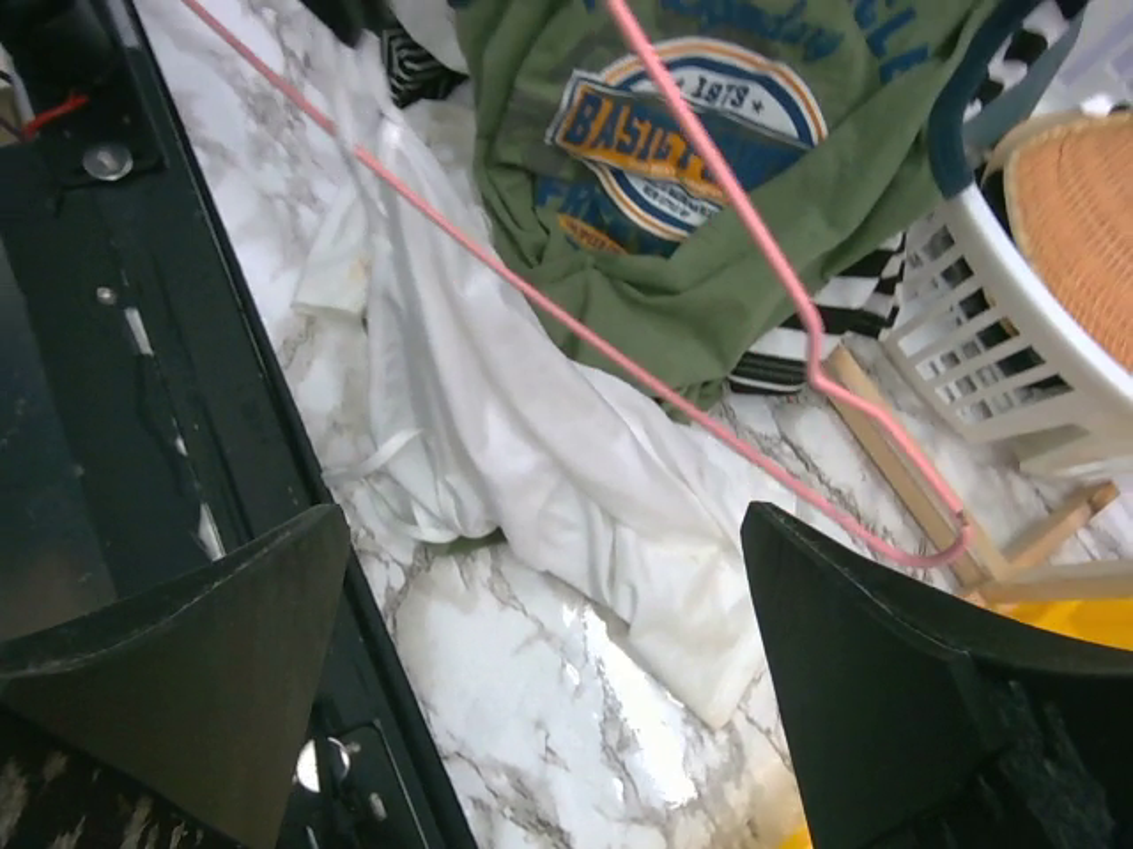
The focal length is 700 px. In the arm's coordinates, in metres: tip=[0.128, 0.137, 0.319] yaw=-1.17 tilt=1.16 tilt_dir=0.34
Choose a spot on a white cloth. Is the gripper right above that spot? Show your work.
White cloth: at (620, 499)
Spot straight below the gripper: (498, 594)
Offset right in the image ≈ 0.069 m
Offset up in the image ≈ 0.053 m
Image right, in the arm's axes = (cos(yaw), sin(yaw)) = (cos(-1.17), sin(-1.17)) = (0.390, -0.921)
Image up, in the arm's axes = (-sin(yaw), cos(yaw)) = (0.921, 0.390)
Move = offset right · image right + offset up · image up = 0.069 · (0.390, -0.921) + 0.053 · (0.921, 0.390) = (0.076, -0.043) m
New position = tip + move = (0.128, 0.137) + (0.076, -0.043) = (0.204, 0.094) m
Length of the move = √(0.076² + (-0.043)²) = 0.087 m
Lined up (within 0.02 m)? 0.087 ≥ 0.02, so no
